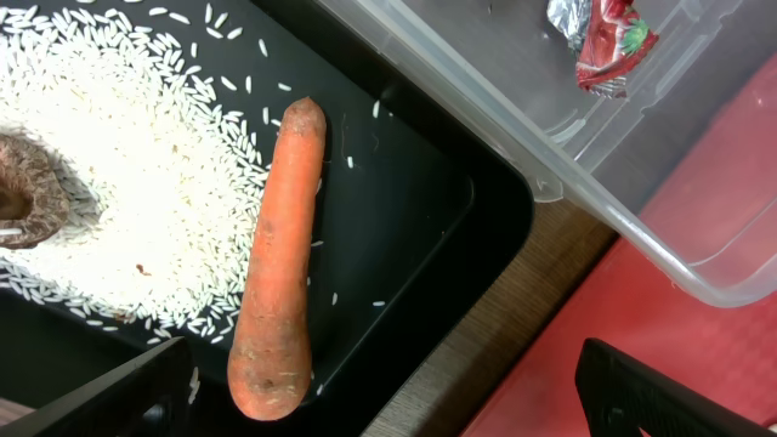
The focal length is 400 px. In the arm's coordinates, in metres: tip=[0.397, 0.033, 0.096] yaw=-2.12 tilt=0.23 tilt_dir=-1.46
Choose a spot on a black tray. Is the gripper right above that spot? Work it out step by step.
Black tray: pixel (425, 211)
Going straight down, the gripper lands at: (350, 223)
Error right in the image ≈ 0.037 m
Error up in the image ≈ 0.004 m
Image right, in the arm's axes = (cos(yaw), sin(yaw)) = (cos(-2.12), sin(-2.12)) = (-0.522, -0.853)
Image up, in the arm's axes = (-sin(yaw), cos(yaw)) = (0.853, -0.522)
Move = error right × image right + error up × image up = 0.037 × (-0.522, -0.853) + 0.004 × (0.853, -0.522) = (-0.016, -0.034) m
Goal = tip + move = (0.397, 0.033) + (-0.016, -0.034) = (0.381, -0.001) m
Distance to move = √((-0.016)² + (-0.034)²) = 0.038 m
Lined up (within 0.02 m)? 0.038 ≥ 0.02, so no
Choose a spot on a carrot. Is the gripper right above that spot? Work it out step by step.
Carrot: pixel (268, 370)
Going straight down, the gripper lands at: (350, 223)
Error right in the image ≈ -0.039 m
Error up in the image ≈ -0.055 m
Image right, in the arm's axes = (cos(yaw), sin(yaw)) = (cos(-2.12), sin(-2.12)) = (-0.522, -0.853)
Image up, in the arm's axes = (-sin(yaw), cos(yaw)) = (0.853, -0.522)
Move = error right × image right + error up × image up = -0.039 × (-0.522, -0.853) + (-0.055) × (0.853, -0.522) = (-0.027, 0.062) m
Goal = tip + move = (0.397, 0.033) + (-0.027, 0.062) = (0.370, 0.095) m
Distance to move = √((-0.027)² + 0.062²) = 0.068 m
Lined up (within 0.02 m)? 0.068 ≥ 0.02, so no
